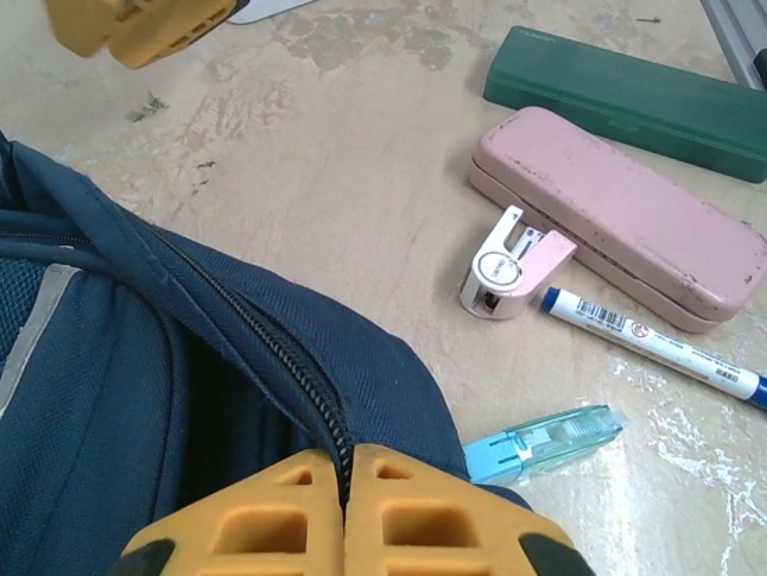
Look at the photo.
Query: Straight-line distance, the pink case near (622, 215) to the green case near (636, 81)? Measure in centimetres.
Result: 14.9cm.
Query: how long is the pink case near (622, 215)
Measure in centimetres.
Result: 16.1cm.
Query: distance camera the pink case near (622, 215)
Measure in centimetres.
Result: 29.3cm.
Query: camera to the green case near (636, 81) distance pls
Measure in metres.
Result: 0.382m.
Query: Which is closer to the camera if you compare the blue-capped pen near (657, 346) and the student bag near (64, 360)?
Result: The student bag.
